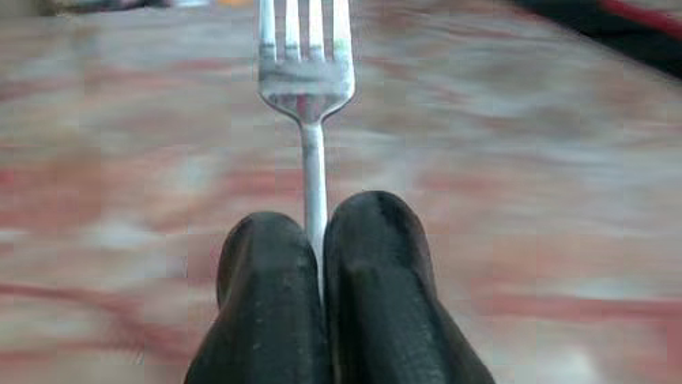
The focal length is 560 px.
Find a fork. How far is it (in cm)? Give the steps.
Pixel: (306, 61)
Edges: (263, 100), (350, 100)
Size in the image = 350 - 263 = 87 px
True size ~ 2.0 cm
Distance from the camera = focal length * true size / size in the image = 560 * 2.0 / 87 = 12.9 cm
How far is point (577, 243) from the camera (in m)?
0.269
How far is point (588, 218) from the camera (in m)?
0.287
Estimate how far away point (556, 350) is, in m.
0.208
